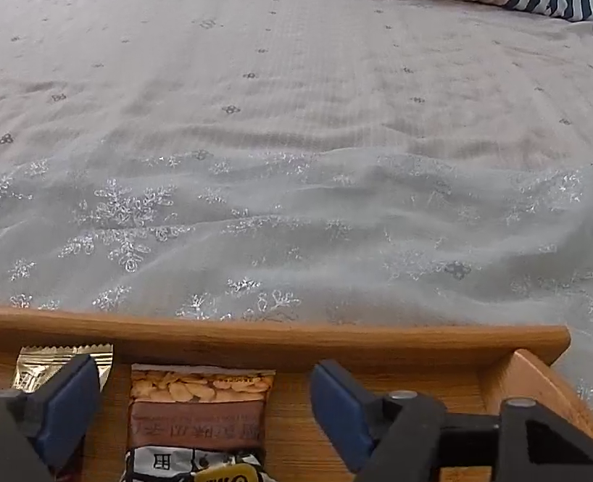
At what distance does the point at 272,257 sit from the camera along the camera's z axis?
26.5cm

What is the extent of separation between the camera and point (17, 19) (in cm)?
63.2

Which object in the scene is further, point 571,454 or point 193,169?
point 193,169

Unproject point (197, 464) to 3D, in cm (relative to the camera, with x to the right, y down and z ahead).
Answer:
(-2.8, 6.9, 15.4)

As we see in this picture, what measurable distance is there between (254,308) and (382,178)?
0.135 metres

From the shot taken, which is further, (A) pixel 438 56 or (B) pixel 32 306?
(A) pixel 438 56

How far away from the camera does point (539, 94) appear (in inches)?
20.85

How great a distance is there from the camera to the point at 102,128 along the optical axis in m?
0.361

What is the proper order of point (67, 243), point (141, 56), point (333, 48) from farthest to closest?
point (333, 48), point (141, 56), point (67, 243)

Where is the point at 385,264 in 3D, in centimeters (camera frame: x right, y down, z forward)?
(4.5, 1.1, 27.0)

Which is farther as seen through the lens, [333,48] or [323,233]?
[333,48]

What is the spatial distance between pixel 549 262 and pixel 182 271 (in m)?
0.196

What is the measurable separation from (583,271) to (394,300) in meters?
0.125

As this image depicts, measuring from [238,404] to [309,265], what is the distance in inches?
3.95

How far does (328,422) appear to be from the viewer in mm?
116

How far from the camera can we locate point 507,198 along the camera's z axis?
0.321 meters

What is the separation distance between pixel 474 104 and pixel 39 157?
37.9cm

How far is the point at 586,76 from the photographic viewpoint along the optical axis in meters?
0.621

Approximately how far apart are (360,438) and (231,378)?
101 millimetres

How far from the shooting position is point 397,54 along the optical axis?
579 mm

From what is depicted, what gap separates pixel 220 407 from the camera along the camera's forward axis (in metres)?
0.177

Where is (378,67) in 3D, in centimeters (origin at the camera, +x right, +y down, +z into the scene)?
(8.8, -17.7, 53.6)

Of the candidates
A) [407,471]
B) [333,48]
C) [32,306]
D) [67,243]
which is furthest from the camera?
[333,48]
